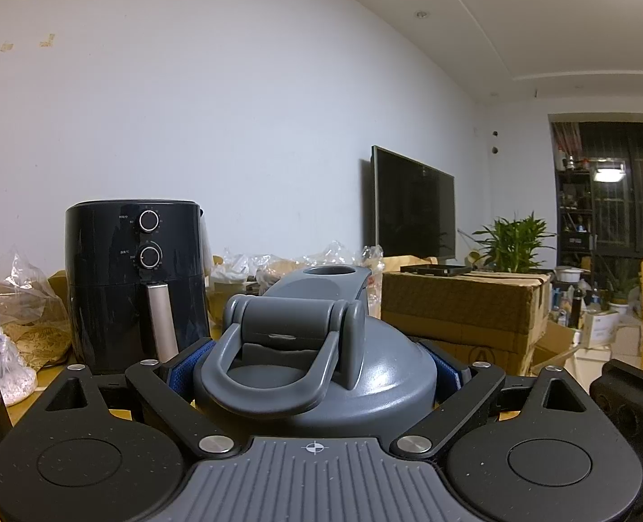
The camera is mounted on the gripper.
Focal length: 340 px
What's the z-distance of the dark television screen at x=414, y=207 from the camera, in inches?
71.5 in.

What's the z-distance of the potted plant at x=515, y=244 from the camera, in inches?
68.0 in.

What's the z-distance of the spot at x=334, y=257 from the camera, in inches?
32.2 in.

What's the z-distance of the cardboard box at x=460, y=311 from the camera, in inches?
16.5 in.

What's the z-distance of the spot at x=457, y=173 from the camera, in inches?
98.0 in.

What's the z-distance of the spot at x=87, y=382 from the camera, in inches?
2.9 in.

